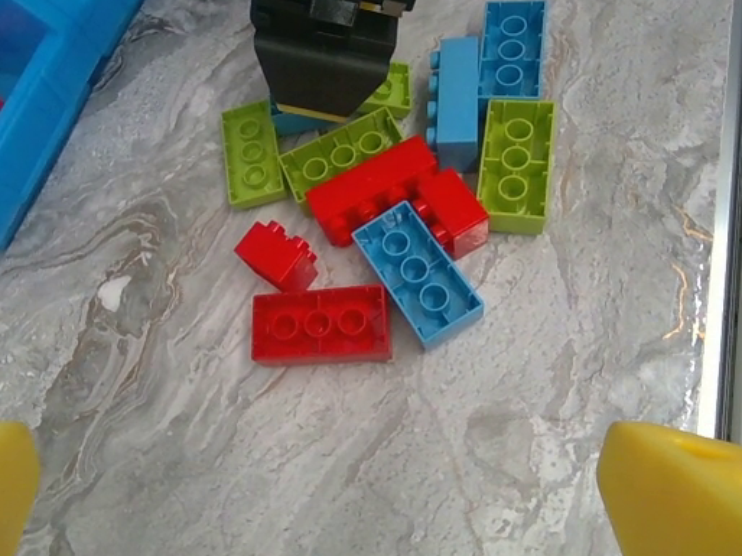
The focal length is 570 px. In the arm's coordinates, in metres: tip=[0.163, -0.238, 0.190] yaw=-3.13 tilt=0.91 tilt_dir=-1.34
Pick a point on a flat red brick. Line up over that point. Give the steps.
Flat red brick: at (322, 325)
Going straight down, the gripper lands at: (426, 486)
Offset right in the picture: about -0.040 m
Offset up in the picture: about 0.069 m
Picture right, in the arm's axes = (cos(yaw), sin(yaw)) = (cos(-3.13), sin(-3.13)) = (-1.000, -0.012)
Picture up, in the arm's axes = (-sin(yaw), cos(yaw)) = (0.012, -1.000)
Move = offset right * picture right + offset up * picture up = -0.040 * (-1.000, -0.012) + 0.069 * (0.012, -1.000) = (0.041, -0.069) m
Target = tip + move = (0.163, -0.238) + (0.041, -0.069) = (0.204, -0.307) m
Distance to move = sqrt(0.041^2 + (-0.069)^2) = 0.080 m
Lined up before the move (within 0.02 m)? 0.080 >= 0.02, so no
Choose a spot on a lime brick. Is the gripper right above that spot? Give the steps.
Lime brick: at (516, 162)
Going straight down, the gripper lands at: (426, 486)
Offset right in the picture: about 0.058 m
Offset up in the picture: about 0.145 m
Picture right, in the arm's axes = (cos(yaw), sin(yaw)) = (cos(-3.13), sin(-3.13)) = (-1.000, -0.012)
Picture up, in the arm's axes = (-sin(yaw), cos(yaw)) = (0.012, -1.000)
Move = offset right * picture right + offset up * picture up = 0.058 * (-1.000, -0.012) + 0.145 * (0.012, -1.000) = (-0.056, -0.146) m
Target = tip + move = (0.163, -0.238) + (-0.056, -0.146) = (0.107, -0.384) m
Distance to move = sqrt((-0.056)^2 + (-0.146)^2) = 0.156 m
Lined up (within 0.02 m)? 0.156 >= 0.02, so no
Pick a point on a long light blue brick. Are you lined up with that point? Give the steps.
Long light blue brick: at (416, 273)
Going straight down, the gripper lands at: (426, 486)
Offset right in the picture: about 0.005 m
Offset up in the picture: about 0.093 m
Picture right, in the arm's axes = (cos(yaw), sin(yaw)) = (cos(-3.13), sin(-3.13)) = (-1.000, -0.012)
Picture up, in the arm's axes = (-sin(yaw), cos(yaw)) = (0.012, -1.000)
Move = offset right * picture right + offset up * picture up = 0.005 * (-1.000, -0.012) + 0.093 * (0.012, -1.000) = (-0.004, -0.093) m
Target = tip + move = (0.163, -0.238) + (-0.004, -0.093) = (0.159, -0.331) m
Distance to move = sqrt((-0.004)^2 + (-0.093)^2) = 0.093 m
Lined up (within 0.02 m)? 0.093 >= 0.02, so no
